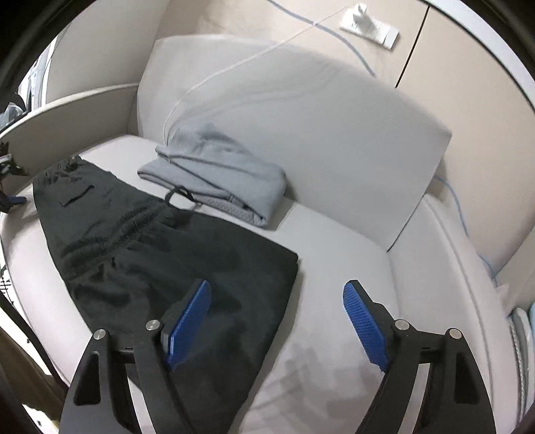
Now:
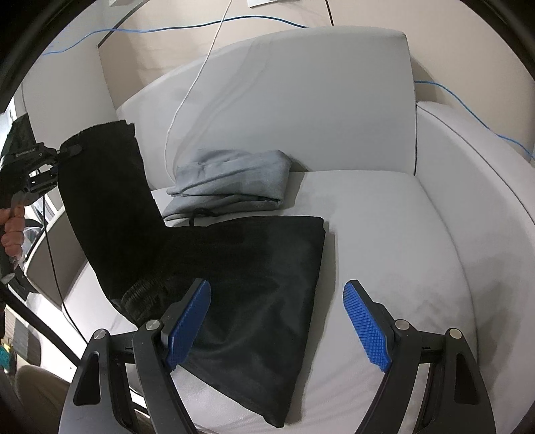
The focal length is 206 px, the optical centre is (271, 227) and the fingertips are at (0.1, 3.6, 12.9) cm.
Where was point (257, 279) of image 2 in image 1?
[220, 292]
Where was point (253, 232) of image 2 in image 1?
[229, 239]
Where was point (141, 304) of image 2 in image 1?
[81, 266]
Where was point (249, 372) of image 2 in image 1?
[195, 393]
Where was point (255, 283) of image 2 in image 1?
[217, 296]
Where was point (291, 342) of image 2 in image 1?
[245, 371]
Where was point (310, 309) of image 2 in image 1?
[269, 345]
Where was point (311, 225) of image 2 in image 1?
[288, 259]
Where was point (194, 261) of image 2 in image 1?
[158, 241]
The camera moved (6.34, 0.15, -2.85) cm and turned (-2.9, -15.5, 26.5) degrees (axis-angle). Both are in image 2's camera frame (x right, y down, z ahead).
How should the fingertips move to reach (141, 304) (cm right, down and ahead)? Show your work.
In image 1: (81, 266)
Lens distortion: too large to triangulate
Depth ≈ 26.3 cm
Right of the camera ≈ -20.7 cm
Down from the camera ≈ 12.2 cm
Offset = (right, down, depth) − fingertips = (-20.7, 12.2, 26.3) − (0.1, 3.6, 12.9) = (-20.8, 8.6, 13.4) cm
Between the fingers? no
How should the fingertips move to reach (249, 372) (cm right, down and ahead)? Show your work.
In image 1: (195, 393)
Lens distortion: large, but it mostly cancels out here
With the camera's turn undone = (195, 393) rotated by (2.9, 15.5, -26.5) degrees = (328, 378)
Disparity in x = 328 − 249 = 79 px
Pixels from centre = 328 − 271 = 57 px
Depth = (focal length × move right − pixels from centre × move ahead) ÷ disparity = (206 × 6.34 − 57 × (-2.85)) ÷ 79 = (1306.04 − (-162.45)) ÷ 79 = 1468.49 ÷ 79 = 18.6 cm
Right of the camera ≈ -2.4 cm
Down from the camera ≈ 16.2 cm
Offset = (right, down, depth) − fingertips = (-2.4, 16.2, 18.6) − (0.1, 3.6, 12.9) = (-2.5, 12.6, 5.7) cm
Between the fingers? no
